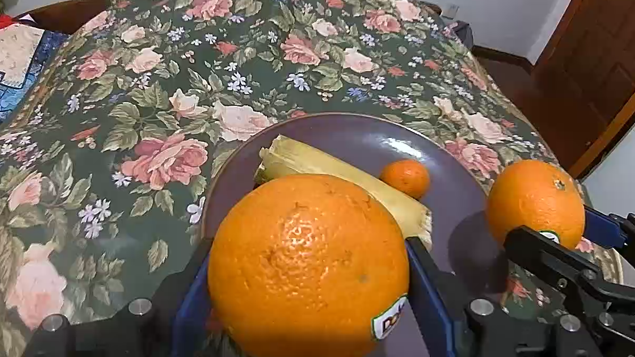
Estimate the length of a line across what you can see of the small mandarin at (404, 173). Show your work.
Actual size ≈ 3.1 cm
Edges: (387, 164), (429, 187)
Size in the image = √((429 − 387)² + (187 − 164)²) = 48 px
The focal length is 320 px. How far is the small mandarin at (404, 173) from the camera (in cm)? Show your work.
Depth = focal length × actual size / size in the image = 320 × 3.1 / 48 = 20.7 cm
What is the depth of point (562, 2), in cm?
144.9
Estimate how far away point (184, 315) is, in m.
0.072
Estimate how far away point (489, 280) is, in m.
0.174
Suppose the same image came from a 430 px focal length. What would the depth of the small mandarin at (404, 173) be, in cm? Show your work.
Depth = focal length × actual size / size in the image = 430 × 3.1 / 48 = 27.8 cm
